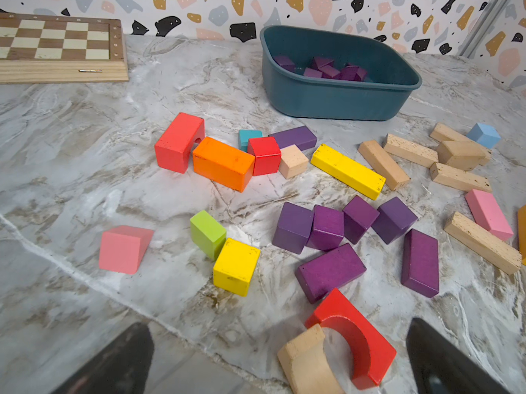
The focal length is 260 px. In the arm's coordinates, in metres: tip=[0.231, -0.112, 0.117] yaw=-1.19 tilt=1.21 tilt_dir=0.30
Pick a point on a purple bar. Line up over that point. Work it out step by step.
Purple bar: at (330, 270)
Where the gripper would land: (247, 380)
Error right in the picture ≈ 0.066 m
Error up in the picture ≈ 0.073 m
Picture right, in the arm's axes = (cos(yaw), sin(yaw)) = (cos(-1.19), sin(-1.19)) = (0.372, -0.928)
Picture up, in the arm's axes = (-sin(yaw), cos(yaw)) = (0.928, 0.372)
Move = error right · picture right + error up · picture up = 0.066 · (0.372, -0.928) + 0.073 · (0.928, 0.372) = (0.092, -0.034) m
Goal = tip + move = (0.231, -0.112) + (0.092, -0.034) = (0.323, -0.146) m
Length of the move = √(0.092² + (-0.034)²) = 0.098 m
Lined up before the move (within 0.02 m)? 0.098 ≥ 0.02, so no
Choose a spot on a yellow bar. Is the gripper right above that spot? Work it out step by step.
Yellow bar: at (343, 168)
Where the gripper would land: (247, 380)
Error right in the picture ≈ 0.100 m
Error up in the picture ≈ 0.200 m
Picture right, in the arm's axes = (cos(yaw), sin(yaw)) = (cos(-1.19), sin(-1.19)) = (0.372, -0.928)
Picture up, in the arm's axes = (-sin(yaw), cos(yaw)) = (0.928, 0.372)
Move = error right · picture right + error up · picture up = 0.100 · (0.372, -0.928) + 0.200 · (0.928, 0.372) = (0.223, -0.018) m
Goal = tip + move = (0.231, -0.112) + (0.223, -0.018) = (0.454, -0.130) m
Length of the move = √(0.223² + (-0.018)²) = 0.224 m
Lined up (within 0.02 m)? 0.224 ≥ 0.02, so no
